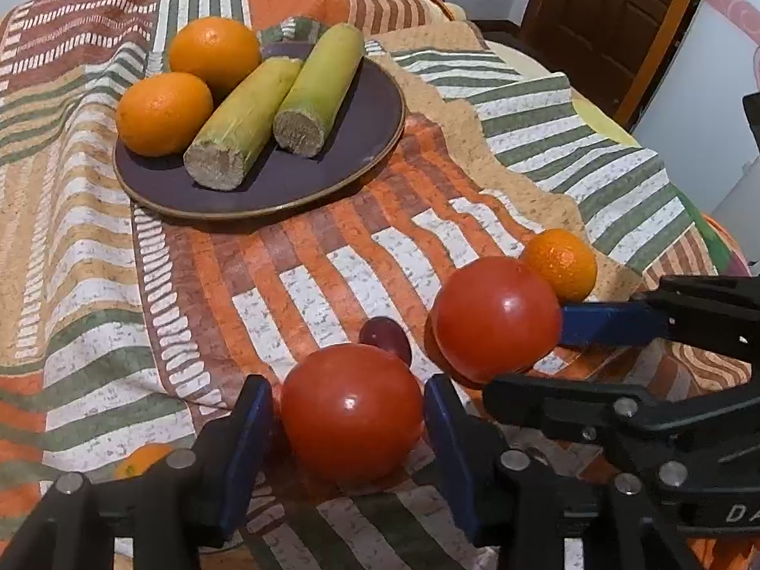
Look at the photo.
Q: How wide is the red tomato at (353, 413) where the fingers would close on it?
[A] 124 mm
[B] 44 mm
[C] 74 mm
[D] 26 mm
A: [B] 44 mm
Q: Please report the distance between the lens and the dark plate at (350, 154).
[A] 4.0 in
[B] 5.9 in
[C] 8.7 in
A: [C] 8.7 in
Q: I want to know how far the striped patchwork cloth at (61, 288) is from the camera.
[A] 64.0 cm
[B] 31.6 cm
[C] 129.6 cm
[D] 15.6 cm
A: [D] 15.6 cm
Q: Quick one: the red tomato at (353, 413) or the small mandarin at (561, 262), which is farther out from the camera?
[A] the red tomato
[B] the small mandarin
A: [B] the small mandarin
